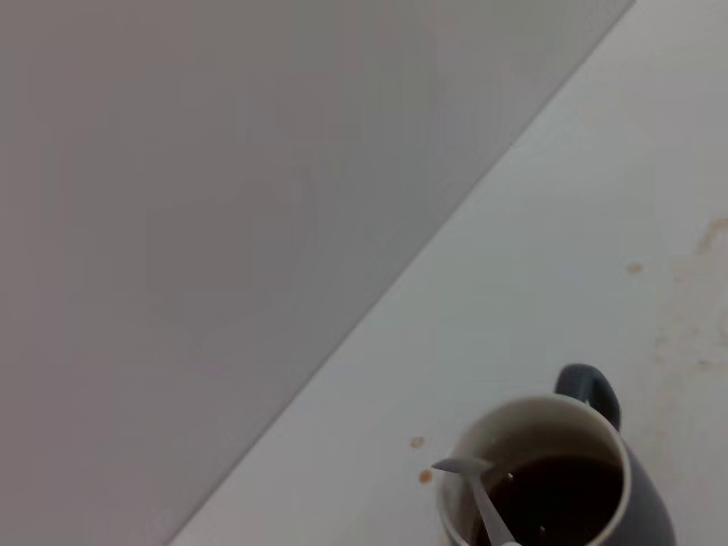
Please determine how far apart the surface at x=16, y=267 and the surface at x=681, y=299 are.
(1) 567 millimeters (2) 872 millimeters (3) 369 millimeters (4) 1341 millimeters
Answer: (3) 369 millimeters
As seen in the photo, which lies farther from the camera: the surface at x=529, y=224 or the surface at x=16, y=267?
(1) the surface at x=529, y=224 (2) the surface at x=16, y=267
Answer: (1) the surface at x=529, y=224
How much greater is the camera distance to the surface at x=273, y=428 than to the surface at x=692, y=333?
(1) 184 millimeters (2) 101 millimeters
Answer: (2) 101 millimeters
Give me the range from the camera to the surface at x=198, y=41.
(1) 137 millimeters (2) 386 millimeters (3) 230 millimeters
Answer: (2) 386 millimeters
Not the pixel distance, the real one: how far is the surface at x=692, y=333 from the surface at x=391, y=494?
(1) 637 millimeters (2) 1152 millimeters (3) 195 millimeters (4) 353 millimeters
Answer: (3) 195 millimeters
camera to the surface at x=391, y=494 distance pls
(1) 1952 millimeters (2) 190 millimeters (3) 898 millimeters (4) 414 millimeters
Answer: (4) 414 millimeters
Looking at this photo, what's the depth of the surface at x=681, y=299?
(1) 1922 millimeters (2) 892 millimeters (3) 414 millimeters
Answer: (3) 414 millimeters
